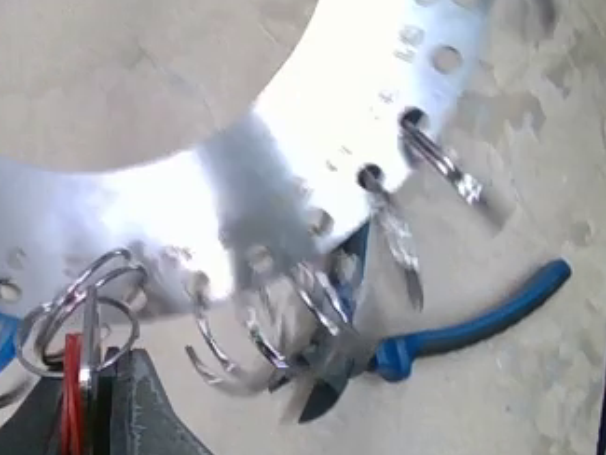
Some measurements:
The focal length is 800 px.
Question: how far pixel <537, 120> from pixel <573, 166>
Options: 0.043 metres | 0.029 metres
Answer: 0.029 metres

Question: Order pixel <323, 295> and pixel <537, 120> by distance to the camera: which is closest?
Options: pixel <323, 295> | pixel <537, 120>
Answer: pixel <323, 295>

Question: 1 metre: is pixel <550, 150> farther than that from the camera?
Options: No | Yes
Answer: No

